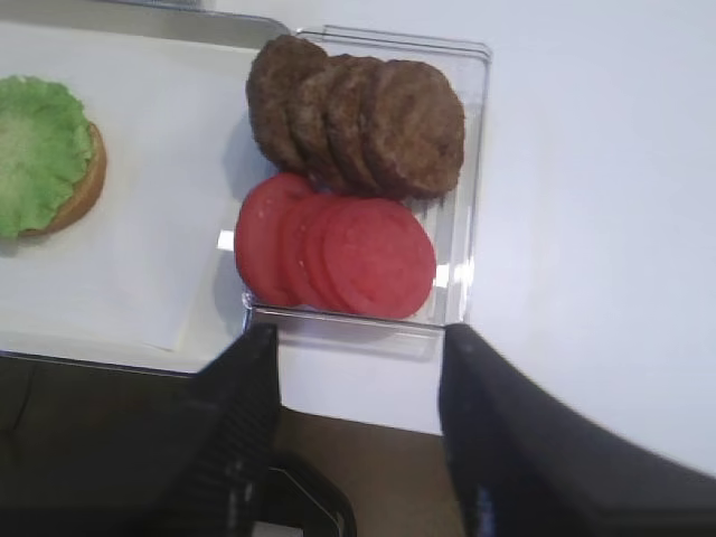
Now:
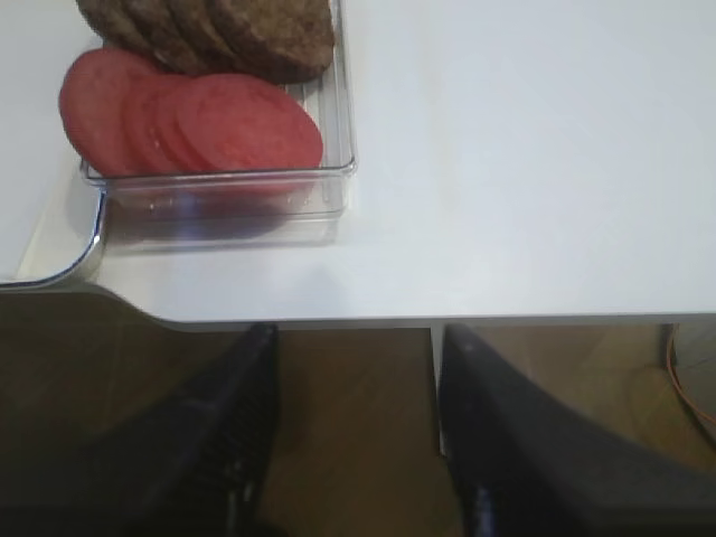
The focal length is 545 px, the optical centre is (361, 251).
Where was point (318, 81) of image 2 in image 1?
[441, 197]
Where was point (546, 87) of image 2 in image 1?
[651, 237]
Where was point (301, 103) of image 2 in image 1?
[422, 217]
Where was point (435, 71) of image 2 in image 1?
[550, 200]
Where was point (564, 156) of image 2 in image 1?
[652, 313]
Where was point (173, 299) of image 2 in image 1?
[294, 389]
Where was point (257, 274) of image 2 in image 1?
[364, 379]
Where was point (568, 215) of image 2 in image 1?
[643, 374]
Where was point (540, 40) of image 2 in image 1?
[657, 183]
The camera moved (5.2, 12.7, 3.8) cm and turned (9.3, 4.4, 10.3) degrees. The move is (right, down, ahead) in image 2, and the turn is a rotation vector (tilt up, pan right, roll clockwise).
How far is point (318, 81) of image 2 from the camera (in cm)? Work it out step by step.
Match in image 1: (441, 197)
Lens distortion: small
Corrected for the turn = (441, 197) rotated by (-9.3, -4.4, -10.3) degrees = (396, 276)
Disparity in y = 276 - 81 = 195 px
Pixels from centre = 276 - 251 = 25 px
Depth = (focal length * move down - pixels from centre * move ahead) / disparity = (545 * 12.7 - 25 * 3.8) / 195 = (6921.5 - 95) / 195 = 6826.5 / 195 = 35.0 cm
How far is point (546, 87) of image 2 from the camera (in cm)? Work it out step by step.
Match in image 1: (651, 237)
Lens distortion: small
Corrected for the turn = (651, 237) rotated by (-9.3, -4.4, -10.3) degrees = (601, 278)
Disparity in y = 278 - 87 = 191 px
Pixels from centre = 278 - 251 = 27 px
Depth = (focal length * move down - pixels from centre * move ahead) / disparity = (545 * 12.7 - 27 * 3.8) / 191 = (6921.5 - 102.6) / 191 = 6818.9 / 191 = 35.7 cm
